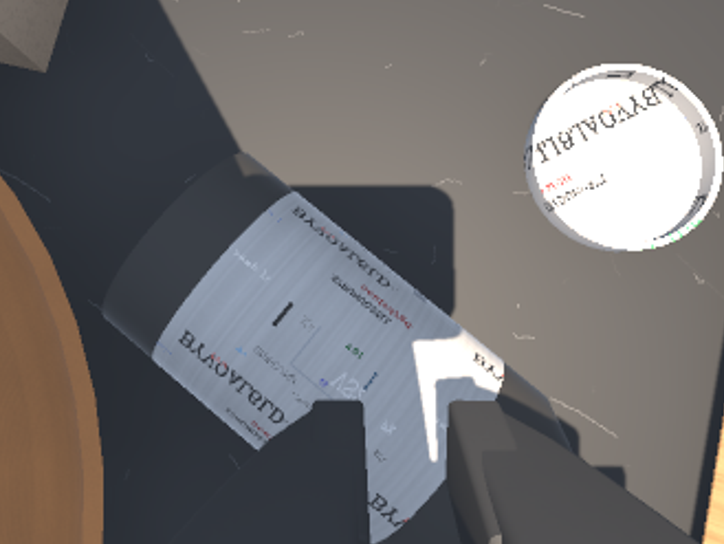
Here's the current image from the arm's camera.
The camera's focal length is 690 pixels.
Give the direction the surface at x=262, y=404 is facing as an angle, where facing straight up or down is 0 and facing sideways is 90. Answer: about 35 degrees
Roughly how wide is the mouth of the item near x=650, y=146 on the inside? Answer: about 5cm
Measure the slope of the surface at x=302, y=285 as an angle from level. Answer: about 21 degrees
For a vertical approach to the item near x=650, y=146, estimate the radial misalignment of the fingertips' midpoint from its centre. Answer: about 9cm
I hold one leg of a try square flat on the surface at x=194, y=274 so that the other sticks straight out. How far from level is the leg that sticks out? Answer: about 83 degrees
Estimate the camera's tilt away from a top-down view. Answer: about 5 degrees
